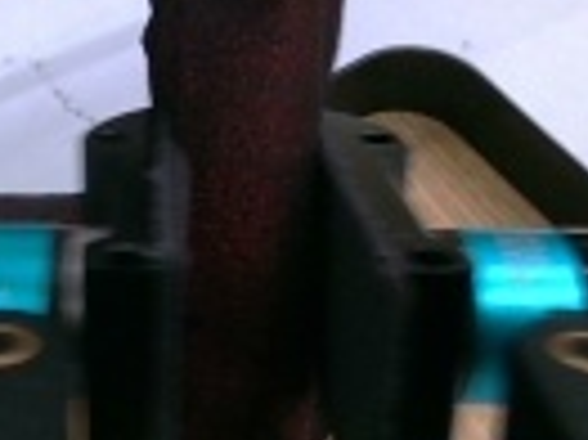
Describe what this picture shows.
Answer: A black gripper with bright teal parts closes around a dark maroon item, with a dark-rimmed object with a wood-like inside behind it on a pale surface.
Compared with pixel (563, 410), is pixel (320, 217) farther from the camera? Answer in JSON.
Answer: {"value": true}
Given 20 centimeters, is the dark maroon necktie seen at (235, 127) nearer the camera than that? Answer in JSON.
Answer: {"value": true}
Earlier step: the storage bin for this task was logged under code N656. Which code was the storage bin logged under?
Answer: The storage bin was logged under code N656.
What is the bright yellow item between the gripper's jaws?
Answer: It's dark maroon, not yellow.
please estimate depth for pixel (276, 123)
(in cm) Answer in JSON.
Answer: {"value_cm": 9.1}
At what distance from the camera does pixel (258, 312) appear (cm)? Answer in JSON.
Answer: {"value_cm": 9.4}
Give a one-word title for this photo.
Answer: Grip
